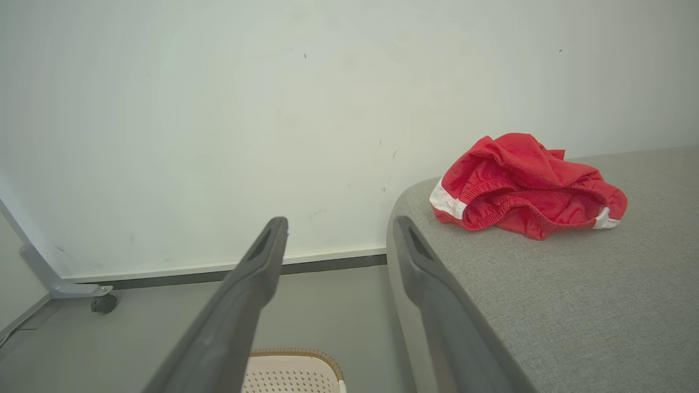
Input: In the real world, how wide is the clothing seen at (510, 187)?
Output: 11.7 cm
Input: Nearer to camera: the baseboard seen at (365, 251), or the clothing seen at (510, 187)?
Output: The clothing
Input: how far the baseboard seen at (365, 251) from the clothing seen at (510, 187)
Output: 51.5 cm
